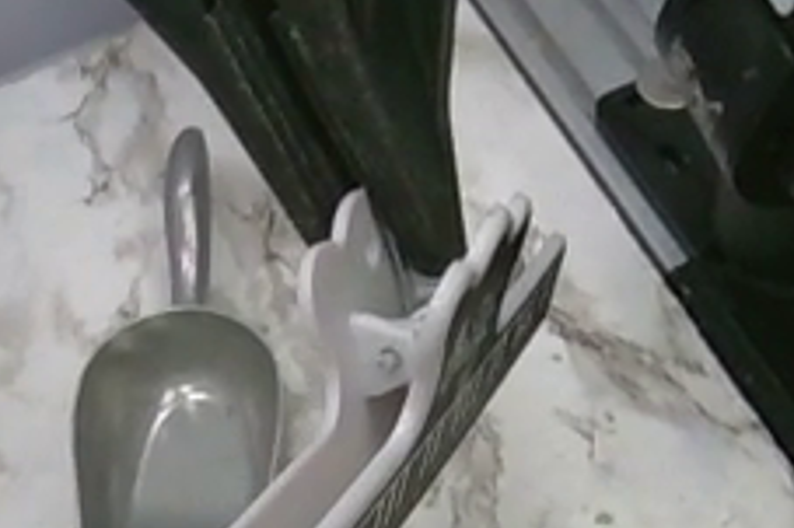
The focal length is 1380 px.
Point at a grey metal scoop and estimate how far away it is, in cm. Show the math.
Pixel: (176, 410)
Opposite edges: (78, 391), (278, 391)
Apparent span = 278 - 78 = 200 px
True span ~ 7.9 cm
Distance from the camera = focal length * true span / apparent span = 1380 * 7.9 / 200 = 54.5 cm
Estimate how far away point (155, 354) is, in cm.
54.5
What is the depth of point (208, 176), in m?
0.567
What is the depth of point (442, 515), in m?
0.521
